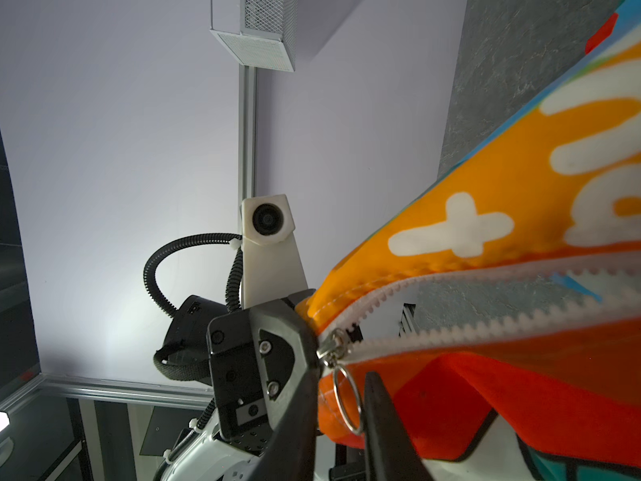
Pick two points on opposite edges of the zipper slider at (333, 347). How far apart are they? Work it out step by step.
True size ~ 1.5 cm
Opposite edges: (321, 362), (347, 333)
Size in the image = sqrt((347 - 321)**2 + (362 - 333)**2) = 39 px
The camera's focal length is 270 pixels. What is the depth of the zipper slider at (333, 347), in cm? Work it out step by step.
Distance from the camera = focal length * true size / size in the image = 270 * 1.5 / 39 = 10.4 cm
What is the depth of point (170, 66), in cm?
53.7
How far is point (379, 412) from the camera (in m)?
0.073
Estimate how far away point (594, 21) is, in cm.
20.3
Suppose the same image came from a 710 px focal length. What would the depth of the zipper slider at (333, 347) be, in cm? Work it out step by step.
Distance from the camera = focal length * true size / size in the image = 710 * 1.5 / 39 = 27.3 cm
